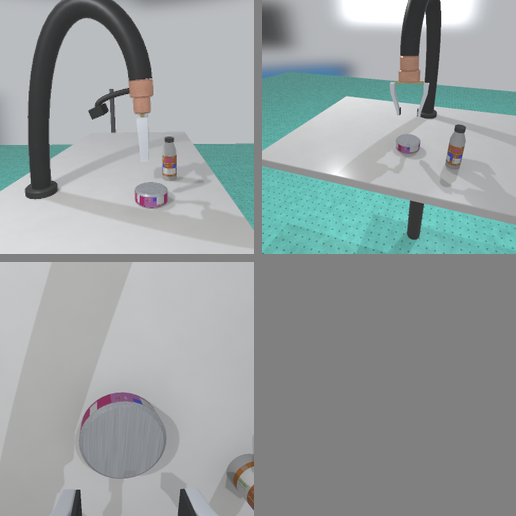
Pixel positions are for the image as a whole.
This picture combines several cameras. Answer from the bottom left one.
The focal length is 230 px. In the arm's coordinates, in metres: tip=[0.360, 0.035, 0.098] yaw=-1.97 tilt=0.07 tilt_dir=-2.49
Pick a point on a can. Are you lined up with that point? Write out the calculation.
Can: pixel (121, 435)
Where the gripper would land: (117, 432)
Gap right in the image ≈ 0.003 m
Gap up in the image ≈ -0.003 m
Image right, in the arm's axes = (cos(yaw), sin(yaw)) = (cos(-1.97), sin(-1.97)) = (-0.389, -0.921)
Image up, in the arm's axes = (-sin(yaw), cos(yaw)) = (0.921, -0.389)
Move = gap right · image right + gap up · image up = 0.003 · (-0.389, -0.921) + (-0.003) · (0.921, -0.389) = (-0.004, -0.002) m
New position = tip + move = (0.360, 0.035) + (-0.004, -0.002) = (0.356, 0.033) m
Distance to move = √((-0.004)² + (-0.002)²) = 0.004 m
Lined up (within 0.02 m)? 0.004 < 0.02, so yes
